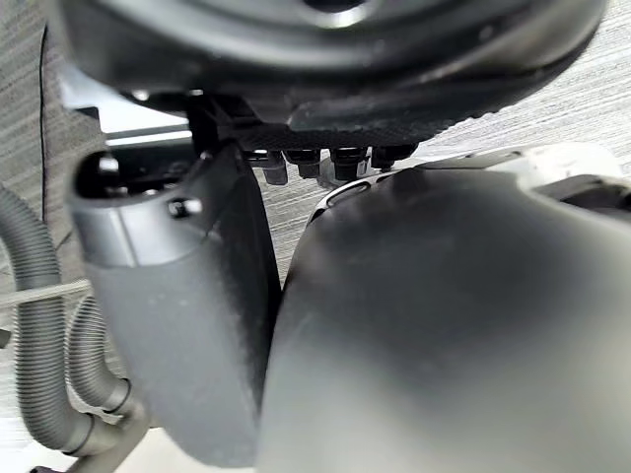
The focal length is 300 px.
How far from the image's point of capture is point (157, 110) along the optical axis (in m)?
0.05

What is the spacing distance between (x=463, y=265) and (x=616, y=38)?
75.1 cm

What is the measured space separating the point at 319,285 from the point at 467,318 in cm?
3.5

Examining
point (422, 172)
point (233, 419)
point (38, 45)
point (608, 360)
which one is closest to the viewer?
point (608, 360)

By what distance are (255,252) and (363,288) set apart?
0.03 m

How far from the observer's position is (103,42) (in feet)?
0.14

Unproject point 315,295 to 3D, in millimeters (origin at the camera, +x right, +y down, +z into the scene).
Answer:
(-1, 14, 75)

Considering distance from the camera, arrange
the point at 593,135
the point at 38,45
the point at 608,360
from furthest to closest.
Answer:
the point at 38,45
the point at 593,135
the point at 608,360

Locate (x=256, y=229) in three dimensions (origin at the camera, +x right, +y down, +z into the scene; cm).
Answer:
(-1.4, -0.2, 6.6)

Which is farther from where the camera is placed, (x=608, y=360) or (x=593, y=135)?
(x=593, y=135)

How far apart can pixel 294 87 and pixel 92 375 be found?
51.4 centimetres

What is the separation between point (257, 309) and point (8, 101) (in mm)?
1076

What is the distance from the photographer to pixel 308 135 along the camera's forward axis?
0.08 meters

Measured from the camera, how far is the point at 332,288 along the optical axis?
0.245 ft

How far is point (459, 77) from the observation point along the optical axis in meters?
0.05

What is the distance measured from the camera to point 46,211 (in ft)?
2.57

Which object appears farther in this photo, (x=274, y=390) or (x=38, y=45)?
(x=38, y=45)

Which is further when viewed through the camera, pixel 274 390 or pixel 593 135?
pixel 593 135

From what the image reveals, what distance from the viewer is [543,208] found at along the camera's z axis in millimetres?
70

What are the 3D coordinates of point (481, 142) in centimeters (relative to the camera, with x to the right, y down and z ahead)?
(31.4, -19.0, 58.0)

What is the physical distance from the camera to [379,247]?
0.259ft

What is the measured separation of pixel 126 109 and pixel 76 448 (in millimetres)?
492

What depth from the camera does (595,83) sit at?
1.727 feet
